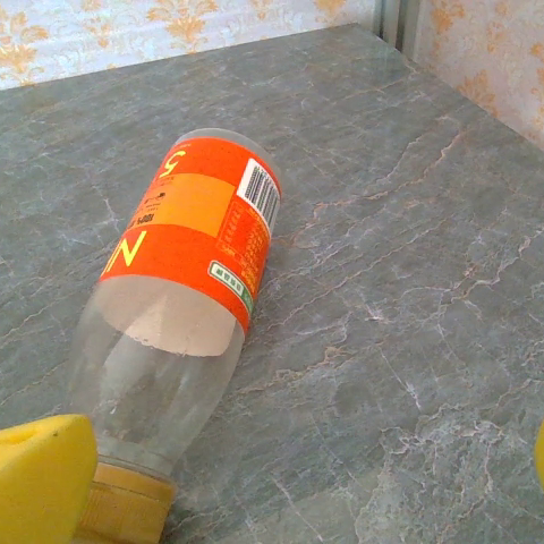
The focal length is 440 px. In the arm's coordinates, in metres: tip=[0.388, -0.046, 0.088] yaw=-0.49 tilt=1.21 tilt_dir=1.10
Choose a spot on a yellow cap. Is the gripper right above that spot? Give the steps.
Yellow cap: at (129, 503)
Where the gripper would land: (324, 525)
Gap right in the picture ≈ -0.052 m
Gap up in the picture ≈ -0.003 m
Picture right, in the arm's axes = (cos(yaw), sin(yaw)) = (cos(-0.49), sin(-0.49)) = (0.882, -0.471)
Picture up, in the arm's axes = (-sin(yaw), cos(yaw)) = (0.471, 0.882)
Move = gap right · picture right + gap up · picture up = -0.052 · (0.882, -0.471) + (-0.003) · (0.471, 0.882) = (-0.047, 0.022) m
Target = tip + move = (0.388, -0.046) + (-0.047, 0.022) = (0.341, -0.024) m
Distance to move = √((-0.047)² + 0.022²) = 0.052 m
Lined up (within 0.02 m)? 0.052 ≥ 0.02, so no
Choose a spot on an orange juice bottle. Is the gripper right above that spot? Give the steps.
Orange juice bottle: at (164, 322)
Where the gripper would land: (324, 525)
Gap right in the picture ≈ -0.050 m
Gap up in the picture ≈ 0.047 m
Picture right, in the arm's axes = (cos(yaw), sin(yaw)) = (cos(-0.49), sin(-0.49)) = (0.882, -0.471)
Picture up, in the arm's axes = (-sin(yaw), cos(yaw)) = (0.471, 0.882)
Move = gap right · picture right + gap up · picture up = -0.050 · (0.882, -0.471) + 0.047 · (0.471, 0.882) = (-0.022, 0.065) m
Target = tip + move = (0.388, -0.046) + (-0.022, 0.065) = (0.366, 0.019) m
Distance to move = √((-0.022)² + 0.065²) = 0.069 m
Lined up (within 0.02 m)? 0.069 ≥ 0.02, so no
